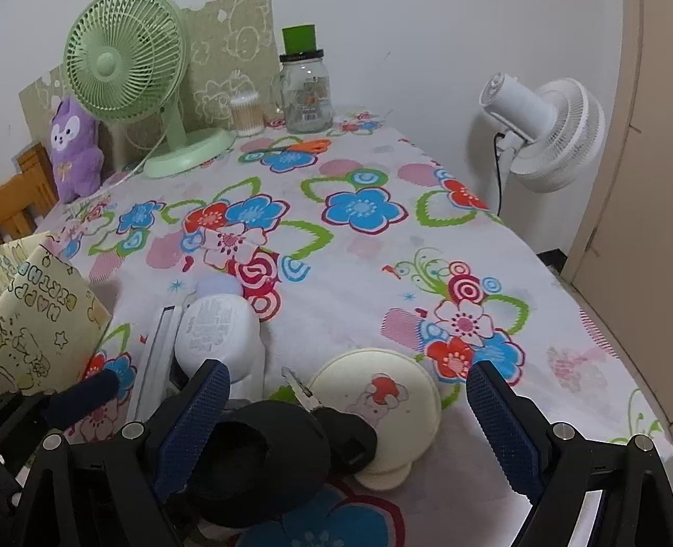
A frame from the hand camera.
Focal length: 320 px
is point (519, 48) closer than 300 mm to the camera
No.
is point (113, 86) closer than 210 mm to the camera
No.
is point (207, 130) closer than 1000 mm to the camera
Yes.
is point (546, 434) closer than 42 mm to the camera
No.
